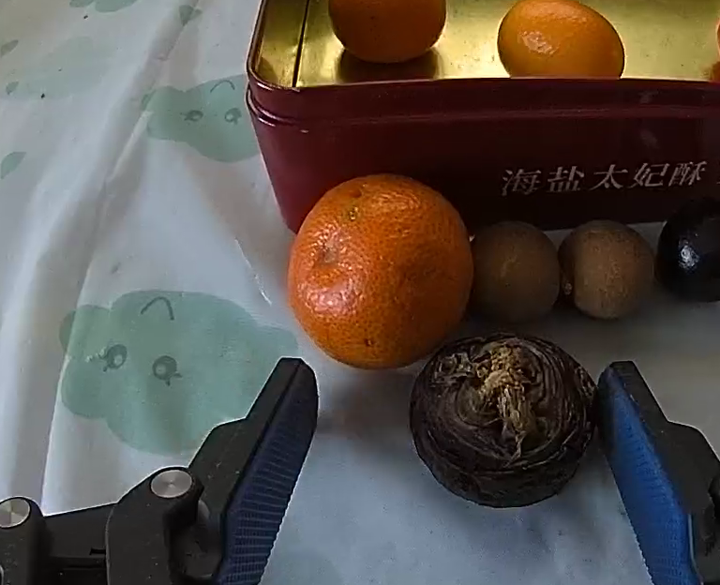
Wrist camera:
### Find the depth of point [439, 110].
117 mm.

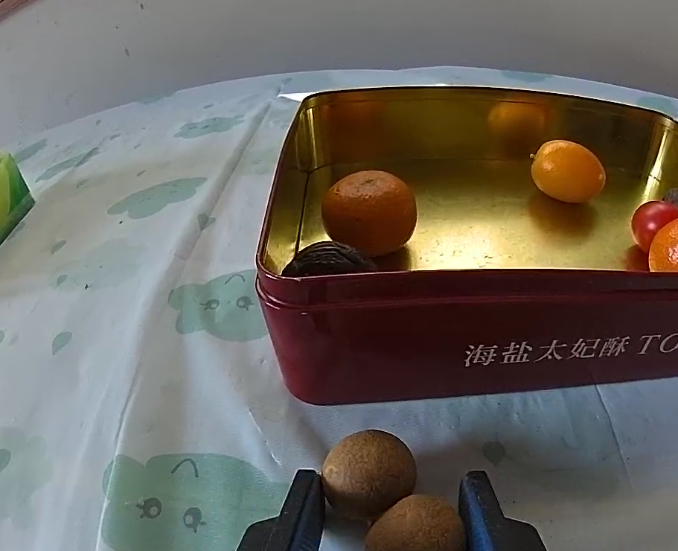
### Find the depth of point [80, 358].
174 mm.

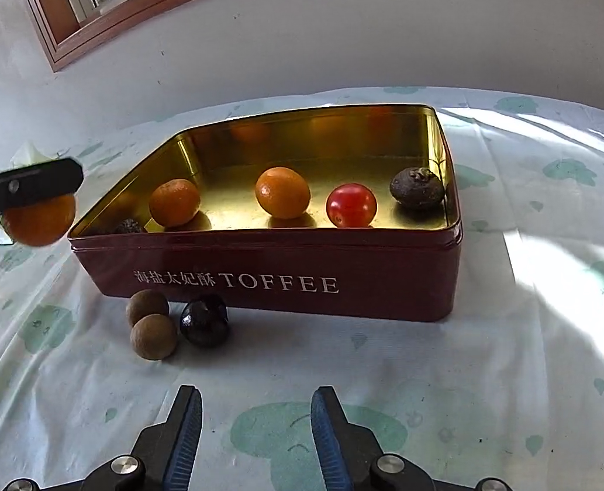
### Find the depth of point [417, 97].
427 mm.

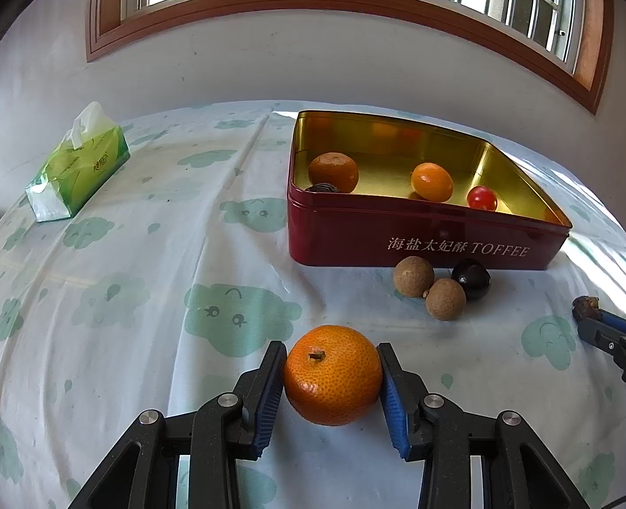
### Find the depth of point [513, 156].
402 mm.

